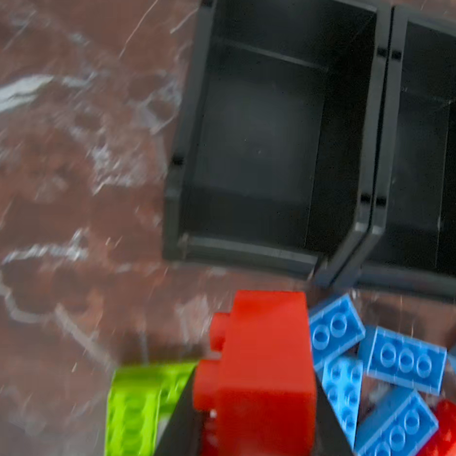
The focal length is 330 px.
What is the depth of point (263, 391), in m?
0.062
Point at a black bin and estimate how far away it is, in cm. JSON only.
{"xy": [274, 148], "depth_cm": 26.7}
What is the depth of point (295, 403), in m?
0.062
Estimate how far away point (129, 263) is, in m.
0.244
